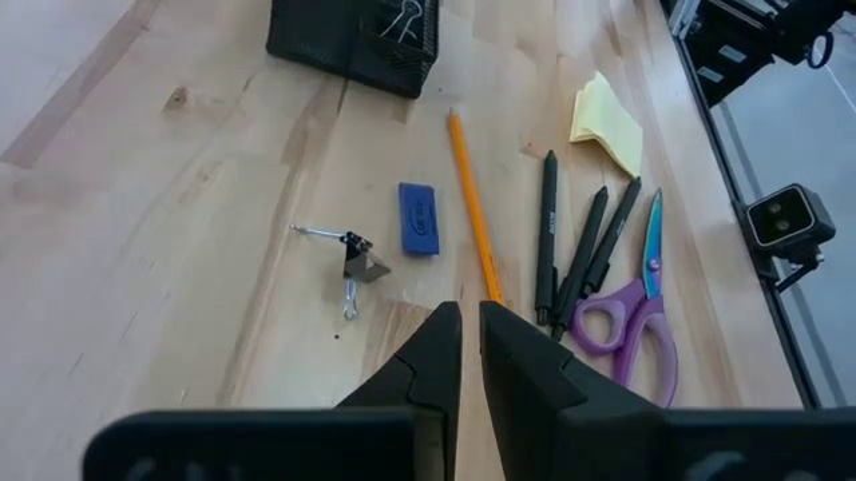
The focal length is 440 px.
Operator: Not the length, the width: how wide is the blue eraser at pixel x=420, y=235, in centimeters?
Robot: 2.1 centimeters
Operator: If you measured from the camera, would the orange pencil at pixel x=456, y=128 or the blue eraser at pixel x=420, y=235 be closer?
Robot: the blue eraser
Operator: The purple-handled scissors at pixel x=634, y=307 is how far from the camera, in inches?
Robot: 11.1 inches
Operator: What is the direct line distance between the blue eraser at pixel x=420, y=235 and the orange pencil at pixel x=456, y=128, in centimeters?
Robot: 10.0 centimeters
